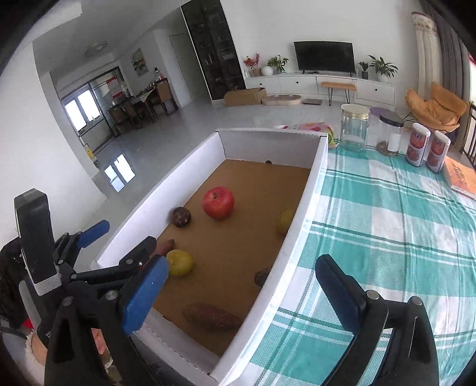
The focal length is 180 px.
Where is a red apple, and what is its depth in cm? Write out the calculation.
Location: (219, 200)
Edges: (207, 191), (230, 214)
Span in pixels = √((230 - 207)² + (214 - 191)²) = 33 px
True span ≈ 6.3 cm
Distance from the camera = focal length × true span / span in pixels = 180 × 6.3 / 33 = 34.4 cm
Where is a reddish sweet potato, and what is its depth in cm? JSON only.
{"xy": [205, 315], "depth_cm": 23.0}
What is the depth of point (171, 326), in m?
0.243
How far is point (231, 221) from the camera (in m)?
0.373
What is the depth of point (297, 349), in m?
0.192
